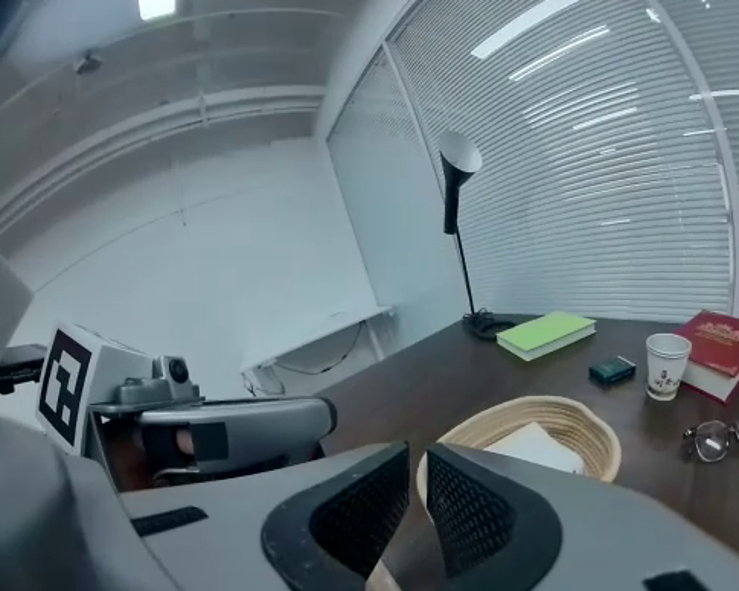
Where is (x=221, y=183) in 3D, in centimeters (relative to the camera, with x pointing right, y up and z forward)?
(-127.8, 96.9, 182.0)

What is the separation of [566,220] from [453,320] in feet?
2.652

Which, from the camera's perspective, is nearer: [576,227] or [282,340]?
[576,227]

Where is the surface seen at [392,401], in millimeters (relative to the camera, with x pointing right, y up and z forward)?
(48, -245, 498)

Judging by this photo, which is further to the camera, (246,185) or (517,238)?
(246,185)

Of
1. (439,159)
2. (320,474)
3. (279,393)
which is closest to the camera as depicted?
(320,474)

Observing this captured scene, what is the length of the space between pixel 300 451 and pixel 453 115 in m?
1.240

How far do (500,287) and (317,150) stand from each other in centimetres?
209.3

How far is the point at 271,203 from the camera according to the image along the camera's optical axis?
193.1 centimetres

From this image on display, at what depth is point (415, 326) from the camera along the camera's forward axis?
165.4 cm

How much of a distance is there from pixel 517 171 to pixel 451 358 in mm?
731

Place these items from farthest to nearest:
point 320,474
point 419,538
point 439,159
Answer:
point 439,159 → point 419,538 → point 320,474

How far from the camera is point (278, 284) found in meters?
1.877

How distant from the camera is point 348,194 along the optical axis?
6.421ft

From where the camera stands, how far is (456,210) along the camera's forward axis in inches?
28.33

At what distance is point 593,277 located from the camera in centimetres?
54.9

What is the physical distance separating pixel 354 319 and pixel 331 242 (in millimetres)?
713

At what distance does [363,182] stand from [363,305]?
1.006 meters

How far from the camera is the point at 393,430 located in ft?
1.291

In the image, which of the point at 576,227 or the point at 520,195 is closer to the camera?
the point at 576,227

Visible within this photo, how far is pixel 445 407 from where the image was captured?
40.2cm

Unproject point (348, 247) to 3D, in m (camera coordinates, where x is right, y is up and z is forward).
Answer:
(-0.192, 0.424, 2.074)

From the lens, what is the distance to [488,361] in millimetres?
515
